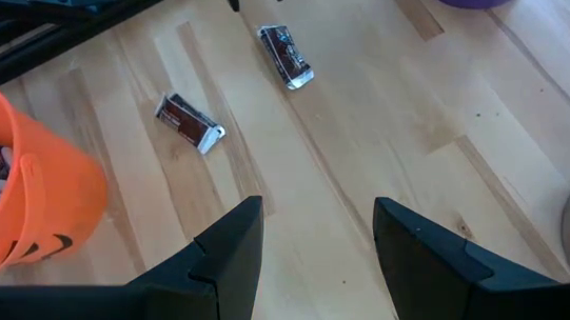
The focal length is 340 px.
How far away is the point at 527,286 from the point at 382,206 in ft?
0.150

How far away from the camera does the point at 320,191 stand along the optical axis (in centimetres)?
30.3

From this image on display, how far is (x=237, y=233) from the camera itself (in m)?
0.080

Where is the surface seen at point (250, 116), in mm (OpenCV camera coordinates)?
(-34, -43, 336)

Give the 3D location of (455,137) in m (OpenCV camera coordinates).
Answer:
(0.149, -0.020, 0.296)

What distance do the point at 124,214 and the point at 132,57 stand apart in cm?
17.4

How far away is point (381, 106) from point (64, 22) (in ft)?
1.127

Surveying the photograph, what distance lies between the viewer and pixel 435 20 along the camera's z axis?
0.331 metres

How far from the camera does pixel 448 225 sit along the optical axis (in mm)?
276

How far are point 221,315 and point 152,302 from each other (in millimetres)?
29

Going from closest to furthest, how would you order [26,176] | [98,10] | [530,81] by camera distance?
[26,176] → [530,81] → [98,10]

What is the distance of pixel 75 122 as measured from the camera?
370 millimetres

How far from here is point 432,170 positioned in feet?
0.956

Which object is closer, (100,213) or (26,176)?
(26,176)

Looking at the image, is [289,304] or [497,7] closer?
[289,304]

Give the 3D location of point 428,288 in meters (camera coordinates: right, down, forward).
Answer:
(0.031, 0.027, 0.072)

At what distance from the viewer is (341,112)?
0.321 m

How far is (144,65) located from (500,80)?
356 mm

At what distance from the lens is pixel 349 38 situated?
0.342 m

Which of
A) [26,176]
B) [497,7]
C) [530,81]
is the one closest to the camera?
[26,176]

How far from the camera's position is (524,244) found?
26.3 centimetres

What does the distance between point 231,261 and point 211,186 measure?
260 mm
